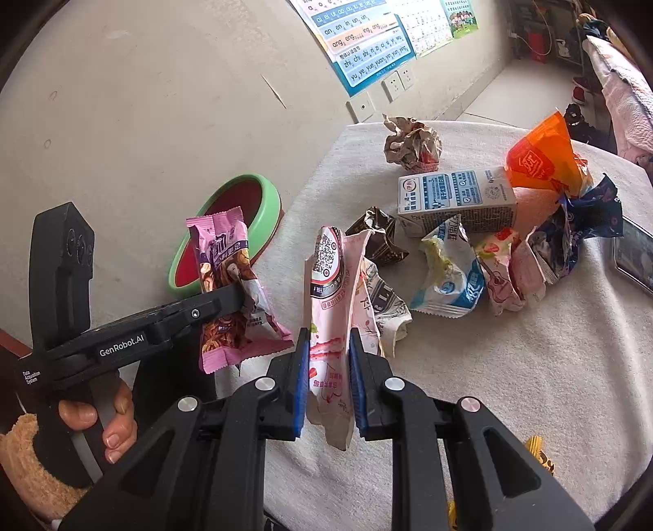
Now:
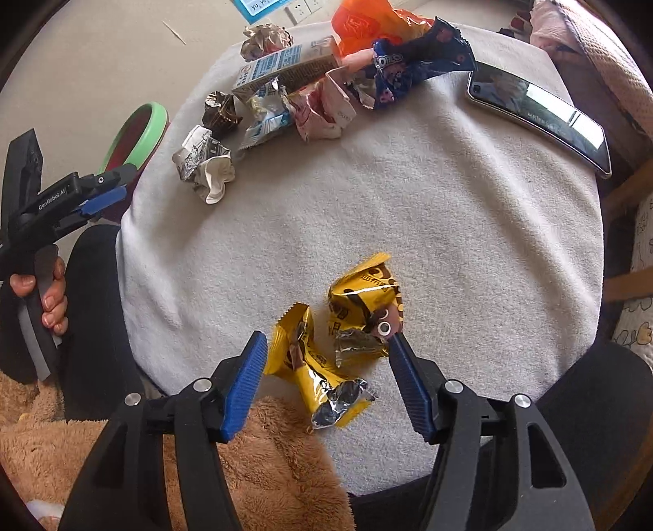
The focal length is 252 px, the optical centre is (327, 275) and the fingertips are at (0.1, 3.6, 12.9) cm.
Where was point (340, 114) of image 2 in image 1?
[534, 296]
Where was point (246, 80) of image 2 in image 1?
[417, 206]
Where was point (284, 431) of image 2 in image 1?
out of view
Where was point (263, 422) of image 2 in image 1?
out of view
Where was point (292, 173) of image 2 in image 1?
[475, 347]
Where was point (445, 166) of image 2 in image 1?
[595, 349]
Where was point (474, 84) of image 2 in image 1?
[619, 249]
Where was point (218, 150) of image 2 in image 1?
[390, 299]
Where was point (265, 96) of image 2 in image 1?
[444, 239]
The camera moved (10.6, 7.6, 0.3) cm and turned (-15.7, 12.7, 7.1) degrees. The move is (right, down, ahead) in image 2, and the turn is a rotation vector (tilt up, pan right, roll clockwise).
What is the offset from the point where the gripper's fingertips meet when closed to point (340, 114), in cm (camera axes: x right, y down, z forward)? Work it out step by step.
Match in image 1: (534, 296)
Lens distortion: too large to triangulate
Estimated depth: about 16.0 cm
Right of the camera: about 1.0 cm
Down from the camera: about -12.0 cm
From the fingertips = (right, down, depth) - fingertips = (1.0, -12.0, 16.0) - (0.1, 3.6, 12.9) = (0.9, -15.6, 3.1) cm
If I closed now, would that point be between the fingertips? no
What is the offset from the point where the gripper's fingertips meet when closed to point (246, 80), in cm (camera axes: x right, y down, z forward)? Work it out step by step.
Match in image 1: (417, 206)
Lens distortion: too large to triangulate
Estimated depth: about 18.9 cm
Right of the camera: about -8.2 cm
Down from the camera: about -19.9 cm
From the fingertips = (right, down, depth) - fingertips = (-8.2, -19.9, 18.9) - (0.1, 3.6, 12.9) = (-8.3, -23.5, 6.0) cm
If I closed now, would that point be between the fingertips? no
